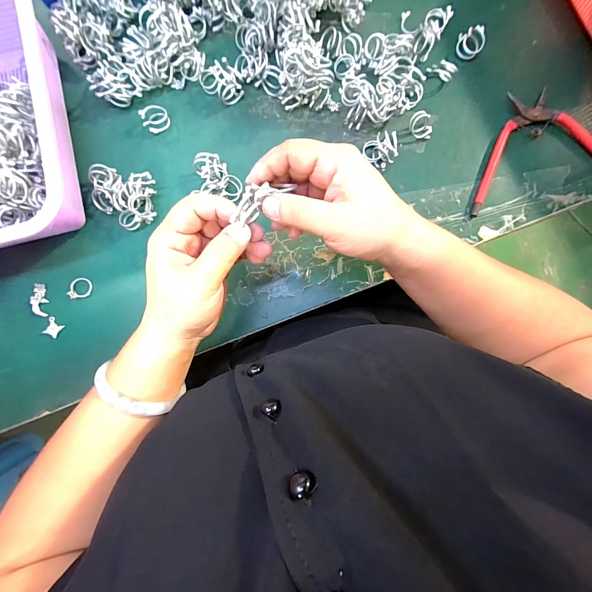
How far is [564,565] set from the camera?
102 millimetres

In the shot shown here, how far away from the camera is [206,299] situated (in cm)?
20.5

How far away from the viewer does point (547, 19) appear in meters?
0.316

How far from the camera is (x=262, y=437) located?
0.157 metres

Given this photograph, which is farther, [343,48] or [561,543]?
[343,48]

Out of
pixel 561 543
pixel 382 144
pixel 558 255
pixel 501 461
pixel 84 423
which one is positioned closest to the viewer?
pixel 561 543

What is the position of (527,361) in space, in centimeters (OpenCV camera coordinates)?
(19.3, 5.5, 24.6)

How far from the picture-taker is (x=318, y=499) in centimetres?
12.2

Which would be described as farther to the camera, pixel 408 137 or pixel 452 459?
pixel 408 137

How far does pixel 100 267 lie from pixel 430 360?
332mm

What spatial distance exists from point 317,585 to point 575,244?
135.2cm

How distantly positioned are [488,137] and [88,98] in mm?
444

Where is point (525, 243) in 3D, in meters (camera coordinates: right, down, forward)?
(0.798, -0.181, 1.024)

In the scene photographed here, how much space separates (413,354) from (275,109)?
0.962 ft

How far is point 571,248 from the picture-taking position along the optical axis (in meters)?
1.022

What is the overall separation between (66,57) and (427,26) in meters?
0.400

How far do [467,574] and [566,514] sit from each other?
4.6cm

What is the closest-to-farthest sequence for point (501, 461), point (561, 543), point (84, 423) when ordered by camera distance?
point (561, 543) → point (501, 461) → point (84, 423)

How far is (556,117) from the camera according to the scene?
300mm

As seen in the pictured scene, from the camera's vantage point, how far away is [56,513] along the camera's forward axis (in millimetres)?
201

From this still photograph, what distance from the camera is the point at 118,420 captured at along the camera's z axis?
0.221 meters

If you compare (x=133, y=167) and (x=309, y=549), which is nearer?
(x=309, y=549)

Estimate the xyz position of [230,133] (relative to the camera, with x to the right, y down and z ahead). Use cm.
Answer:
(-7.2, -17.8, 32.4)
